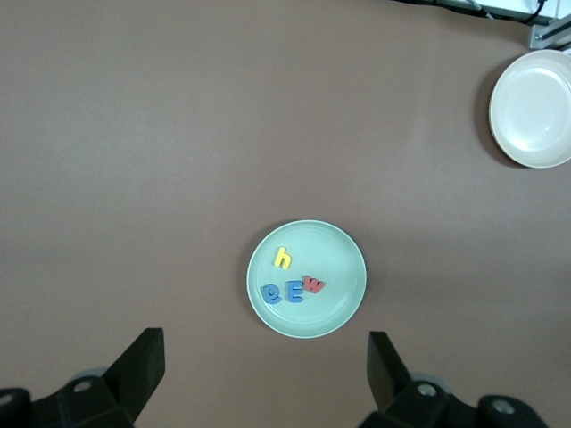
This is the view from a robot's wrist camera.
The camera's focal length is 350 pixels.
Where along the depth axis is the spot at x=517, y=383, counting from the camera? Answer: About 0.66 m
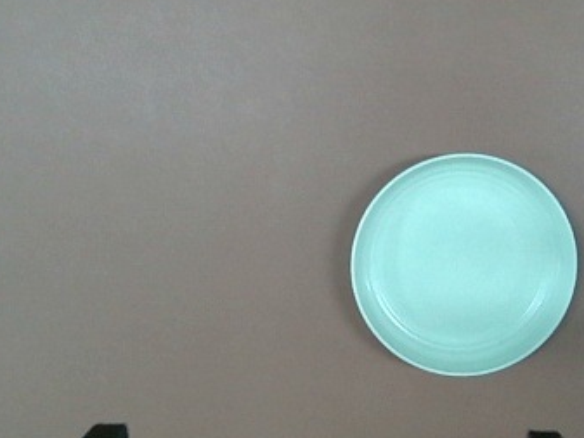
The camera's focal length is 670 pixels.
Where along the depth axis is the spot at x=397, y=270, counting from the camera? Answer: About 0.61 m
